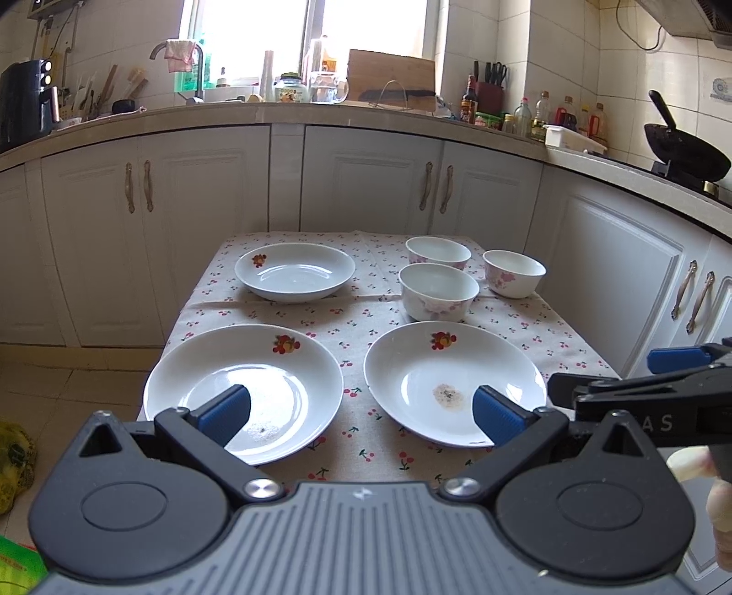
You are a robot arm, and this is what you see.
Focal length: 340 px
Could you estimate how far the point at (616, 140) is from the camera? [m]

1.031 m.

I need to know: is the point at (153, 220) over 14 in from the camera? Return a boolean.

True

